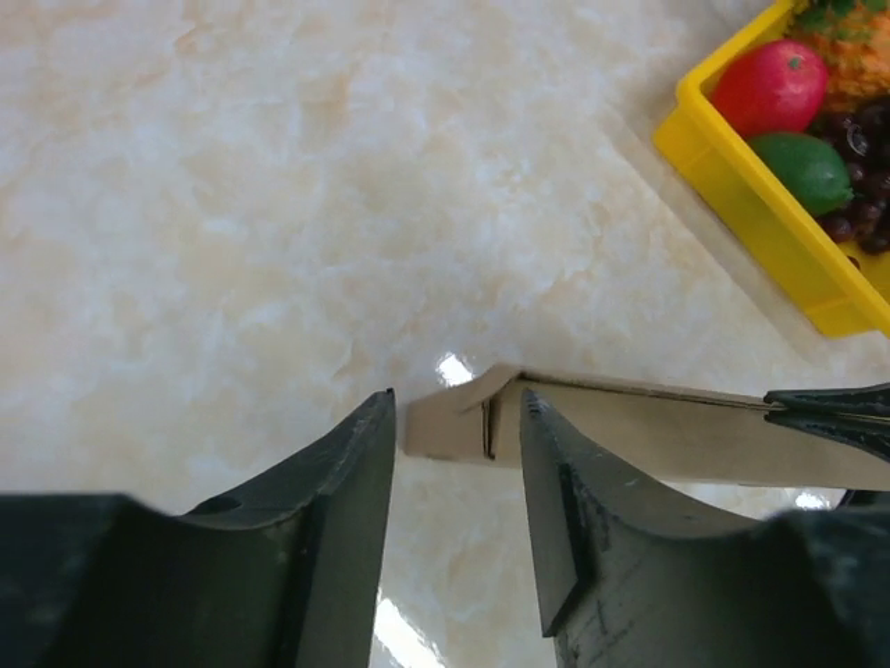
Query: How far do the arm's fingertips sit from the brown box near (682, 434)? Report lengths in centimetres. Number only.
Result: 10.8
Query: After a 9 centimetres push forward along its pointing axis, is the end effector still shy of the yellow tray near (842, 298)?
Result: Yes.
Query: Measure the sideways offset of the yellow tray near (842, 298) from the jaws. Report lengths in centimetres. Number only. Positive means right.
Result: +28.2
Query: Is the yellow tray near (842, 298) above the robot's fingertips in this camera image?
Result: Yes.
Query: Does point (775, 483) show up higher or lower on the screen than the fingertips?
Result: Lower.
